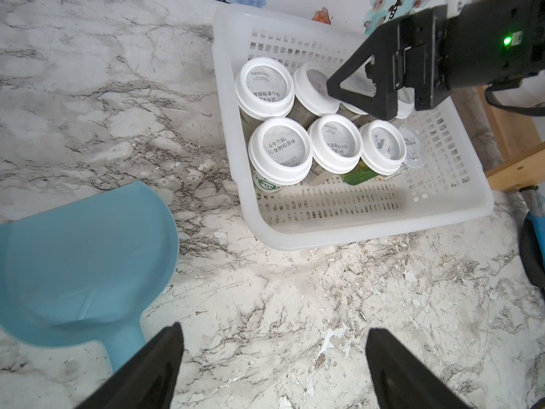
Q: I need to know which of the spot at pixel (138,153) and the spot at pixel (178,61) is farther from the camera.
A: the spot at pixel (178,61)
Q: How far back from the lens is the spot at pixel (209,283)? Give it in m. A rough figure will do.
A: 0.25 m
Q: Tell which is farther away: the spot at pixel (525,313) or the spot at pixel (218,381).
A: the spot at pixel (525,313)
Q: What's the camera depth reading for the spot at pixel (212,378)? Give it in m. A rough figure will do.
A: 0.23 m
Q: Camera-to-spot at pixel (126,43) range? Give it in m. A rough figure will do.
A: 0.32 m
